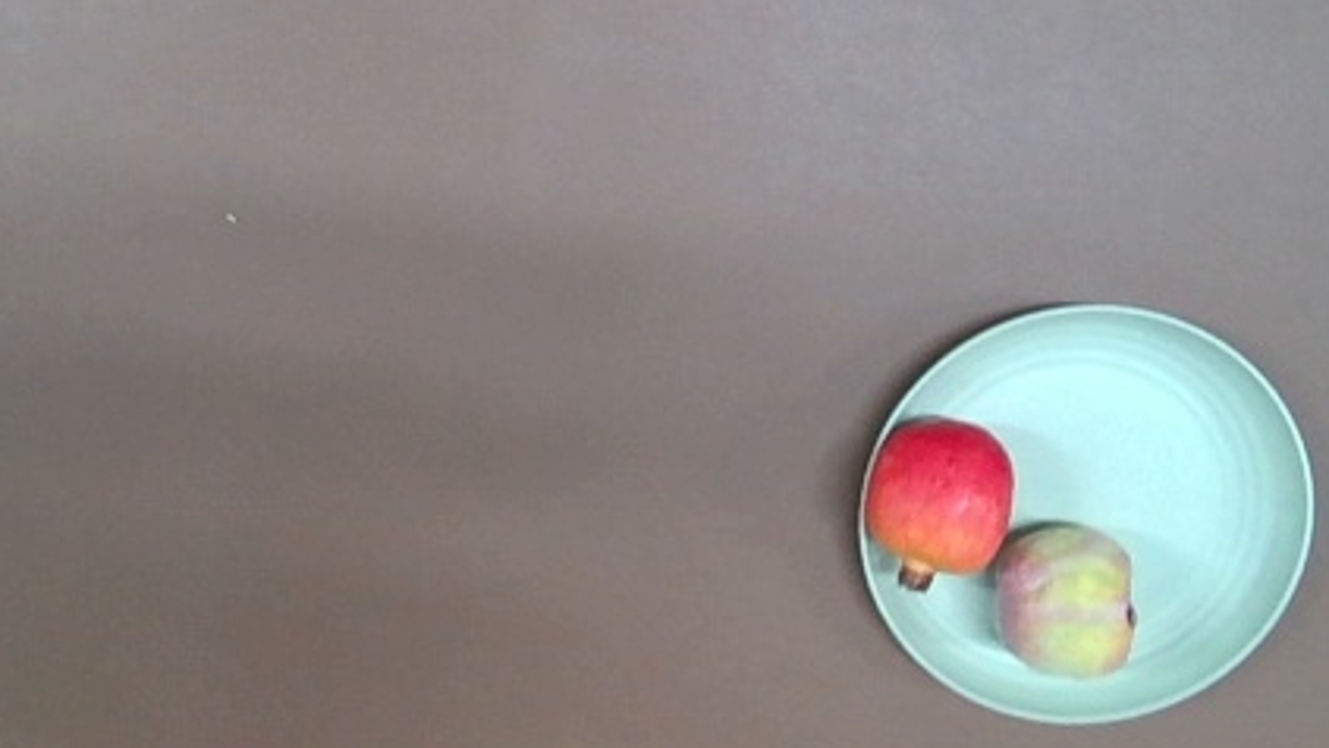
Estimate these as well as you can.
object width the fruit at [944, 482] = 0.068 m
the fruit at [944, 482] distance from viewpoint = 0.584 m
camera range to the pale mint green plate = 0.631 m
